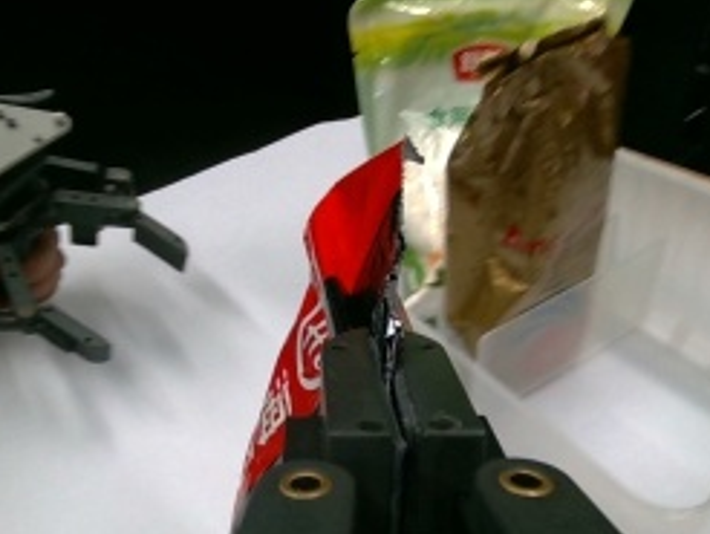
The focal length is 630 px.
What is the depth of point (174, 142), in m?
1.124
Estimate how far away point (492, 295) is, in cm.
28.1
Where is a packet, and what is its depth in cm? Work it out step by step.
Location: (532, 157)
Edges: (510, 318), (548, 34)
Apparent size = sqrt((548 - 510)**2 + (318 - 34)**2) = 287 px
Physical size ~ 11.5 cm
Depth = focal length * physical size / apparent size = 630 * 11.5 / 287 = 25.2 cm
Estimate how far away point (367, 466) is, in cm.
7.7
